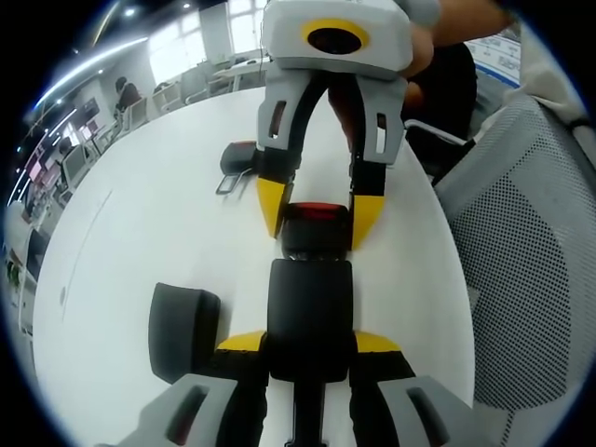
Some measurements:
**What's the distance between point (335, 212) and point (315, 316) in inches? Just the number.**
3.1

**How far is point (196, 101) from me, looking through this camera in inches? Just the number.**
56.9

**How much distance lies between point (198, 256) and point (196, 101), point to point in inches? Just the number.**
86.7

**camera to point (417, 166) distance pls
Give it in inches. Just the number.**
8.8

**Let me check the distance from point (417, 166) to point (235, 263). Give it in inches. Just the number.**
9.8

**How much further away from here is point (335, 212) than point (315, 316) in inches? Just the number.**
1.8

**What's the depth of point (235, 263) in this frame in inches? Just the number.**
6.2

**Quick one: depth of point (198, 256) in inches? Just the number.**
6.3

